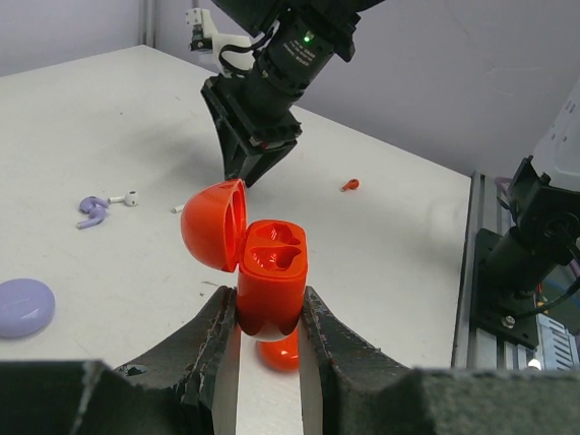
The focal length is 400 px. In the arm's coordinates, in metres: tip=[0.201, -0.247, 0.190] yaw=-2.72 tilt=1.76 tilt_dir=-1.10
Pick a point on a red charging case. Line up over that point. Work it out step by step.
Red charging case: at (270, 249)
Spot straight below the gripper: (269, 296)
Gap right in the image ≈ -0.006 m
Gap up in the image ≈ -0.008 m (as if seen from straight overhead; perspective puts the point's pixel above the landing spot)
Image right, in the arm's axes = (cos(yaw), sin(yaw)) = (cos(-2.72), sin(-2.72)) = (-0.912, -0.409)
Image up, in the arm's axes = (-sin(yaw), cos(yaw)) = (0.409, -0.912)
Move = gap right · image right + gap up · image up = -0.006 · (-0.912, -0.409) + (-0.008) · (0.409, -0.912) = (0.002, 0.010) m
New position = tip + move = (0.201, -0.247) + (0.002, 0.010) = (0.203, -0.237) m
Length of the move = √(0.002² + 0.010²) = 0.010 m
Lined up to begin with (within 0.02 m)? 0.010 < 0.02, so yes
